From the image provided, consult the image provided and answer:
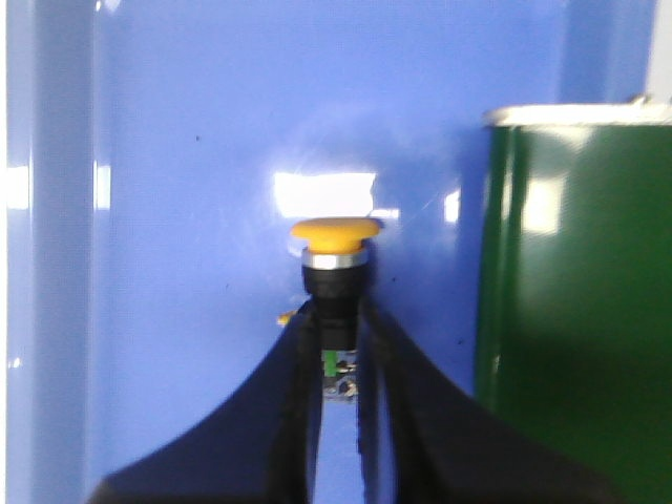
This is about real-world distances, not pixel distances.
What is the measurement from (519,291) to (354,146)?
0.341 feet

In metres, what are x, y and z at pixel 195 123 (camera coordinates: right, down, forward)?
(-0.069, -0.051, 0.251)

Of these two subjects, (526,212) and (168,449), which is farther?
(526,212)

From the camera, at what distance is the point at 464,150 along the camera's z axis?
22.7 centimetres

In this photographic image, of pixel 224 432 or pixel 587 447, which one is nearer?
pixel 224 432

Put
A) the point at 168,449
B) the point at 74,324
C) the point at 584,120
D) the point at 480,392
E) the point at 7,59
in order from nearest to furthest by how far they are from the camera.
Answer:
the point at 168,449, the point at 584,120, the point at 480,392, the point at 7,59, the point at 74,324

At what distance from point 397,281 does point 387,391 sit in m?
0.149

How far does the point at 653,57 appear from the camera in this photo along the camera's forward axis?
20.5cm

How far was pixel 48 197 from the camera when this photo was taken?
234 mm

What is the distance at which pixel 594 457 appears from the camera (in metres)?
0.171

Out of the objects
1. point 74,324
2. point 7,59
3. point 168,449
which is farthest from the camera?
point 74,324

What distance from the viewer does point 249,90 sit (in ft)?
0.805

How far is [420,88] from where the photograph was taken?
0.755ft

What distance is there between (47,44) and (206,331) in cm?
14.9

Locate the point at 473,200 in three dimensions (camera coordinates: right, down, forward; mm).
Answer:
(60, -13, 228)

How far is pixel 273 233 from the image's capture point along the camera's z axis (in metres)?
0.249

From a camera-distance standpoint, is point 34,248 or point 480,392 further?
point 34,248

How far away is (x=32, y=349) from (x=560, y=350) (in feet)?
0.720

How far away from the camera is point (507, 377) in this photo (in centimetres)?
17.4

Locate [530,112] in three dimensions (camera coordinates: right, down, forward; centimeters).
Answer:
(6.2, -3.7, 16.5)

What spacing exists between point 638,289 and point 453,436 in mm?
123

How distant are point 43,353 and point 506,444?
232 millimetres

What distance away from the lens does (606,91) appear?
0.650 ft
